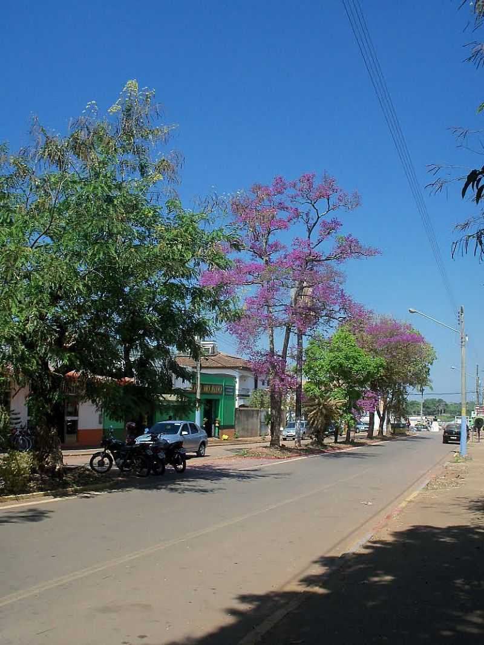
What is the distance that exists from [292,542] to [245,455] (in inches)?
830

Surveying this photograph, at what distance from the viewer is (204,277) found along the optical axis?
25906 mm

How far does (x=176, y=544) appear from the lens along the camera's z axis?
9.82m

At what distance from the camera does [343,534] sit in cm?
1127

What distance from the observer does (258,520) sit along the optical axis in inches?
487

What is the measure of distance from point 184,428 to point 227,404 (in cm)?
2315

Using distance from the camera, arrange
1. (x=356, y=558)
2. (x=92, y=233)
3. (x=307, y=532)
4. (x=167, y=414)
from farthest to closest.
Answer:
(x=167, y=414) → (x=92, y=233) → (x=307, y=532) → (x=356, y=558)

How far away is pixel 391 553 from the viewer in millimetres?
9109

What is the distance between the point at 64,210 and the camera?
14641 millimetres

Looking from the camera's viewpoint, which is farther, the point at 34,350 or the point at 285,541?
the point at 34,350

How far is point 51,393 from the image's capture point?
51.3ft

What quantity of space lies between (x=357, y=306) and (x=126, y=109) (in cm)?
1794

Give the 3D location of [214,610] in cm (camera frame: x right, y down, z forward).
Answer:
(-28, 291, 653)

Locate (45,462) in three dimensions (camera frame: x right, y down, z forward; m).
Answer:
(-5.06, 3.60, 16.62)

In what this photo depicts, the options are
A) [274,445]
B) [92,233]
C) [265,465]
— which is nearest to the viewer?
[92,233]

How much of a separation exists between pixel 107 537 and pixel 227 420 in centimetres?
4230

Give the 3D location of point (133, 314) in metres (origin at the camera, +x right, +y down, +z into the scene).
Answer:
(-2.63, -0.19, 15.66)

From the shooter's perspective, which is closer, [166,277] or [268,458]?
[166,277]

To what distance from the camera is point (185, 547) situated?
957cm

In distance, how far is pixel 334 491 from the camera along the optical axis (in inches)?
694

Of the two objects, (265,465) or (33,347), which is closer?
(33,347)

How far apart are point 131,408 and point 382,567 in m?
9.20

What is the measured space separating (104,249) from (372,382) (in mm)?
45216
